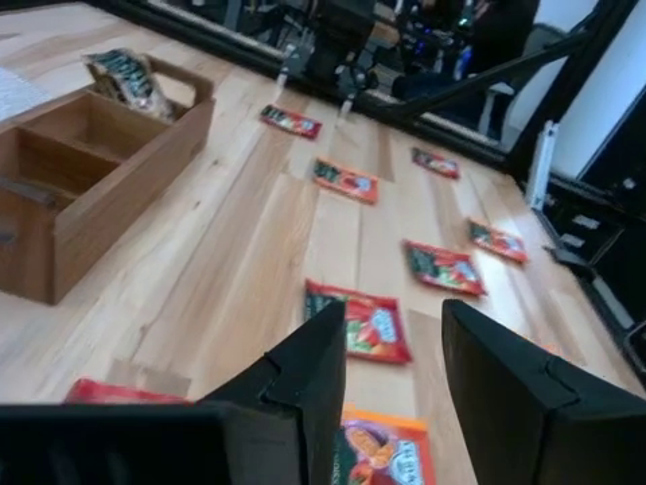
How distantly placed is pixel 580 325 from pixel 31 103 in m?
0.540

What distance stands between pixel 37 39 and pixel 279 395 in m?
0.588

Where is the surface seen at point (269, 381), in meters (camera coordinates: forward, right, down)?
(0.067, -0.008, 0.021)

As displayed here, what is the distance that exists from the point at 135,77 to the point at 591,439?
0.403 meters

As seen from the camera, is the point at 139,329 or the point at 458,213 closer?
the point at 139,329

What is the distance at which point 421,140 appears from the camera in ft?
2.342

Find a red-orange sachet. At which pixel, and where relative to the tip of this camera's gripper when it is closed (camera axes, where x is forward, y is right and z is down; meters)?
(362,324), offset (0.198, 0.009, 0.037)

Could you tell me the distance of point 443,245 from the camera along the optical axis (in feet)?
1.474

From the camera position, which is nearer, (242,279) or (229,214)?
(242,279)

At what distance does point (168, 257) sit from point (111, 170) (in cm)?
6.5

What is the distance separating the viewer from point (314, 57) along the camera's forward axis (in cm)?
67.1

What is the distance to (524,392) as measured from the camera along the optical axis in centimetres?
6.2

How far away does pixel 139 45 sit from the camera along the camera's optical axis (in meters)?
0.603

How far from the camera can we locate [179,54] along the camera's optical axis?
0.632 metres

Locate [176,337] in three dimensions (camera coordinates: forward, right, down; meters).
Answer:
(0.253, -0.082, 0.054)

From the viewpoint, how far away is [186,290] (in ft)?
0.932

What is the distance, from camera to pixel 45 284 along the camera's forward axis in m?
0.234

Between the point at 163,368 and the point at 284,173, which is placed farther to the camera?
the point at 284,173
